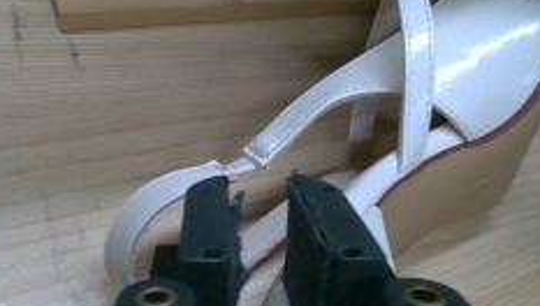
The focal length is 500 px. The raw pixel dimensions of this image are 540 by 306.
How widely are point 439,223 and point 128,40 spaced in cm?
14.1

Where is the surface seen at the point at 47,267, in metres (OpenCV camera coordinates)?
(-0.068, 0.035, 0.144)

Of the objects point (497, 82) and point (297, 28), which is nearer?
point (497, 82)

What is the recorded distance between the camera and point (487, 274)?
0.200 m

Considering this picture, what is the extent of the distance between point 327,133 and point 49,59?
0.117 meters

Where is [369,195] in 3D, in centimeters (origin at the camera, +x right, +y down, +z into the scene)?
(2.4, 1.1, 12.6)

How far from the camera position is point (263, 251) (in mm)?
131

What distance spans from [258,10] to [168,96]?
7.1 centimetres

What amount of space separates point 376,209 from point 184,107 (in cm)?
10.1

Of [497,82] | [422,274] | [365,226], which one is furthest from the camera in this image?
[422,274]

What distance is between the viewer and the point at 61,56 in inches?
7.64

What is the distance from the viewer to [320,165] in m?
0.206

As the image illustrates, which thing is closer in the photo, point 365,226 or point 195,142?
point 365,226

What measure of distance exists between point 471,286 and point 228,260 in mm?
147

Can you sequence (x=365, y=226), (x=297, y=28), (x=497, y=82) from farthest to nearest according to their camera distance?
(x=297, y=28) → (x=497, y=82) → (x=365, y=226)

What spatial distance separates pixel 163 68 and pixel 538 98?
0.134m

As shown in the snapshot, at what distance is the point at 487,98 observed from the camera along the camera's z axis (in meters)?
0.150

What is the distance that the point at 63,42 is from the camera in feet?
0.652

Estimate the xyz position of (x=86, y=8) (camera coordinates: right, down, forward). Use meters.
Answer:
(-0.075, -0.059, 0.202)

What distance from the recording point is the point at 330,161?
209mm

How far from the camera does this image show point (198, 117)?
0.653 feet

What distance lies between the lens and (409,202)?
0.142 meters
